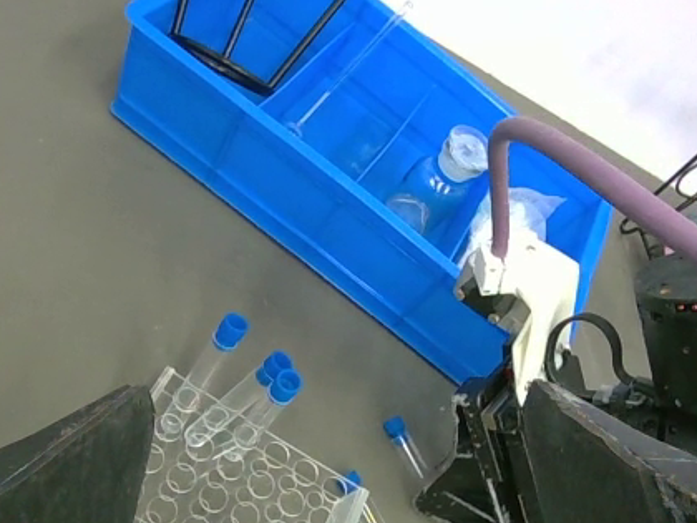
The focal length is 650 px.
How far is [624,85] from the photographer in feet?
2.445

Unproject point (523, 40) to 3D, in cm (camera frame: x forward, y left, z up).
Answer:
(72.9, -19.0, 23.8)

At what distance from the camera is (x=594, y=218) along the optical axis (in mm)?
517

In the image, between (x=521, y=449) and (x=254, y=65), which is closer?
(x=521, y=449)

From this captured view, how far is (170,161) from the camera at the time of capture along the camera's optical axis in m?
0.459

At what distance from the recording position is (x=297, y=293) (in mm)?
450

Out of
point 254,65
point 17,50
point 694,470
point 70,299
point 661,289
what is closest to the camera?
point 694,470

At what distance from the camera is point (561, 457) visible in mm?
122

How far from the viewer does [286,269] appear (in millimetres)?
455

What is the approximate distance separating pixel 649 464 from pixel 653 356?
0.190 m

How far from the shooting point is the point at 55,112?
1.437 feet

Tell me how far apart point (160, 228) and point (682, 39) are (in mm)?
581

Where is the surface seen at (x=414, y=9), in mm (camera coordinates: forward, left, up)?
(727, -70, 271)

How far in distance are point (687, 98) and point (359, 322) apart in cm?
51.7

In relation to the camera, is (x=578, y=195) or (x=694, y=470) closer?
(x=694, y=470)

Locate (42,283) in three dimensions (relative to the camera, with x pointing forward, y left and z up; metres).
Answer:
(0.369, 0.177, -0.013)

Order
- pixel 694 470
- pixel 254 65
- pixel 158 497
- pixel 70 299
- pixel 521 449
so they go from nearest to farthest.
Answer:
pixel 694 470 < pixel 521 449 < pixel 158 497 < pixel 70 299 < pixel 254 65

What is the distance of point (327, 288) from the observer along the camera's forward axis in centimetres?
46.4

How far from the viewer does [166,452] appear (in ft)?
1.139

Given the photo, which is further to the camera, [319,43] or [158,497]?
[319,43]

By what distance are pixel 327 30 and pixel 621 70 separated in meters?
0.368

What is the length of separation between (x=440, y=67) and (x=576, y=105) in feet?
0.977

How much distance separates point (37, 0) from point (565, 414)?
503mm
